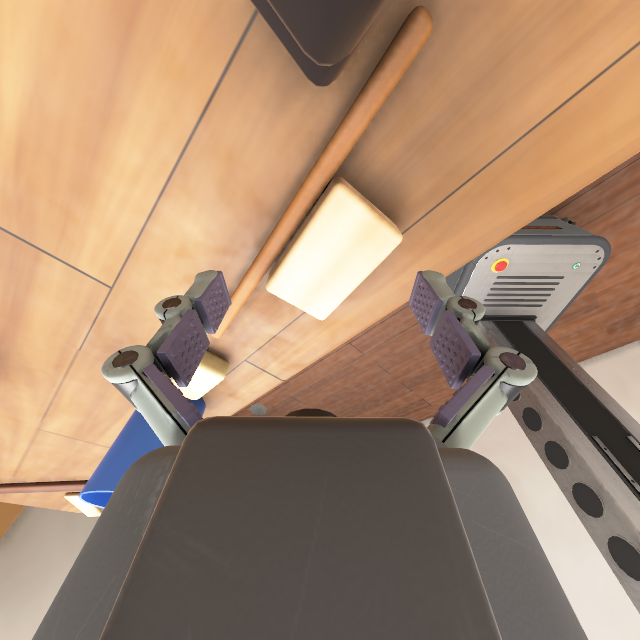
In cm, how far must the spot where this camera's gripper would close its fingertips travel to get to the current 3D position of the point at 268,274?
5.5

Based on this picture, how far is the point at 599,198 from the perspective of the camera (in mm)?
832

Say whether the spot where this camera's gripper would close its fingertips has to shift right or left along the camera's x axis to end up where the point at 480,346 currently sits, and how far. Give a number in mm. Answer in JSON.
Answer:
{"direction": "right", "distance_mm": 61}

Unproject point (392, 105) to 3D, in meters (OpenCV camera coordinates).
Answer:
(0.035, -0.103, 0.116)

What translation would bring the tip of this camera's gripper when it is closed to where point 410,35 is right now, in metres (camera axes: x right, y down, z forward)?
(0.036, -0.092, -0.045)

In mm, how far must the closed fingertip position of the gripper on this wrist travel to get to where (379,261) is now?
40

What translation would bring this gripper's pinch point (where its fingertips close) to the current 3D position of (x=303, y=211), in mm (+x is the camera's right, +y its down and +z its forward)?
(-9, -43, -1)

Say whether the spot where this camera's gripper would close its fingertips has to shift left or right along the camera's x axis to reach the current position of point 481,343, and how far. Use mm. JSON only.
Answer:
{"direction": "right", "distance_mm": 61}

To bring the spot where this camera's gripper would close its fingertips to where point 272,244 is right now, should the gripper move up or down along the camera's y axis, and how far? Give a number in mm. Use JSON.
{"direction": "up", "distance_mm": 28}

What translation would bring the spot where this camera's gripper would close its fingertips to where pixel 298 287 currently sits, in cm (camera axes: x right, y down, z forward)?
(-1.4, -0.2, 1.9)

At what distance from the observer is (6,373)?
10.03 inches

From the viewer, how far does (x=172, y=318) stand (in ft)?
0.33

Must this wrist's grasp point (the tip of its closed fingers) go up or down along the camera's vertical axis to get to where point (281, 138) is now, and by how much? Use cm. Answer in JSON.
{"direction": "up", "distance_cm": 7.5}

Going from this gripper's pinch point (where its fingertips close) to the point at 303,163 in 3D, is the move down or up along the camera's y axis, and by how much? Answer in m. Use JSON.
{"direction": "up", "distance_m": 0.066}

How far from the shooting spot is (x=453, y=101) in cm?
11.5

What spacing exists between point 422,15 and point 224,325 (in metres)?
0.20

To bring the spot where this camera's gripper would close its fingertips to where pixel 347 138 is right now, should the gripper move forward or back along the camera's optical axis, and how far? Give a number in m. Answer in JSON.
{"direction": "back", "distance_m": 0.023}

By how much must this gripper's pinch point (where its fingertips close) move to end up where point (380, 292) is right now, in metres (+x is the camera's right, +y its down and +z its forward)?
(0.047, -0.002, 0.048)
